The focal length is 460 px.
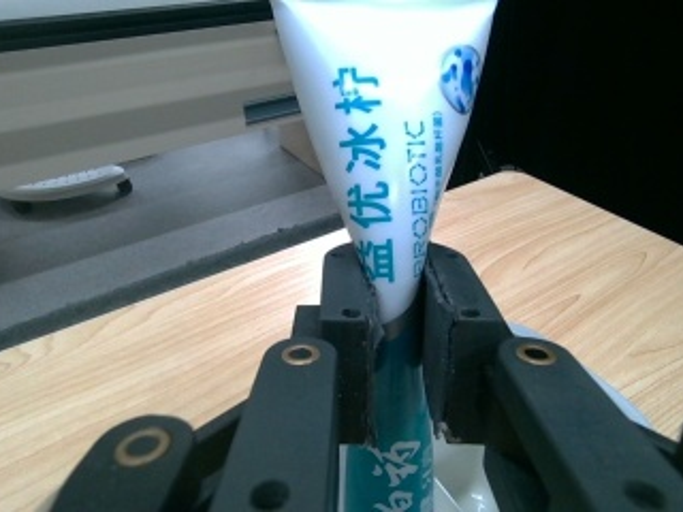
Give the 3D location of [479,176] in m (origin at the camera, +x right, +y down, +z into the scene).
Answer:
(0.410, -0.239, 1.379)

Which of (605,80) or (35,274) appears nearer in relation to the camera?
(605,80)

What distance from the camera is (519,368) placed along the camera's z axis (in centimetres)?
6.8

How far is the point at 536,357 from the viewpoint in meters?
0.072

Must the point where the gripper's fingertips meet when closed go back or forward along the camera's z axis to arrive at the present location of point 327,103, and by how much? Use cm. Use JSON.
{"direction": "back", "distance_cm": 3.2}

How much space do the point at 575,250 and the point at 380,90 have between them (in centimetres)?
38.0

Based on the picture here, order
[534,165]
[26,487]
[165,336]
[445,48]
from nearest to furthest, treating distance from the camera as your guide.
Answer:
[445,48] → [26,487] → [165,336] → [534,165]

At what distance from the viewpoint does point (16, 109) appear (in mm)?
1042

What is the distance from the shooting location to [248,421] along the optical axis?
0.058 metres

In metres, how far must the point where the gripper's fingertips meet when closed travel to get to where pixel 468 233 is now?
0.333

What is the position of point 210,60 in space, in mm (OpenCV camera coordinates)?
(-347, -516, 1222)

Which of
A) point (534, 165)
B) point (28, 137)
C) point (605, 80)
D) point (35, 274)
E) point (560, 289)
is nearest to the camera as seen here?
point (560, 289)

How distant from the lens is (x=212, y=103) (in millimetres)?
1278

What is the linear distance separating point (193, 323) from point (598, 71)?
4.187 feet

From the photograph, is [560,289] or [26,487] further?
[560,289]

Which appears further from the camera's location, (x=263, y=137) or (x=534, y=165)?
(x=263, y=137)

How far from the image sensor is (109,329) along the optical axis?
0.332 m

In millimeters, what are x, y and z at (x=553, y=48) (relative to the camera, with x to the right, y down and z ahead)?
(591, -580, 1278)

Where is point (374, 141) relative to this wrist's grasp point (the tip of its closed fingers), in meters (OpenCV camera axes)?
(-0.004, -0.027, -0.032)

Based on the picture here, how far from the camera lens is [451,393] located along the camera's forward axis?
79mm

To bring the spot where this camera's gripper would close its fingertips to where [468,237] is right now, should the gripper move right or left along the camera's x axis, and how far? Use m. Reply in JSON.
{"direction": "right", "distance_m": 0.105}

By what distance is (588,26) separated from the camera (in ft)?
3.859

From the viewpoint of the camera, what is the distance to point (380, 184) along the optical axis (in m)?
0.083

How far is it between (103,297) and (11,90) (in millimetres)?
549

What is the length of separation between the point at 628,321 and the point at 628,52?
107.3 cm

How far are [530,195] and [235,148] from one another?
1.773 meters

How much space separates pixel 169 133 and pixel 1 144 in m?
0.379
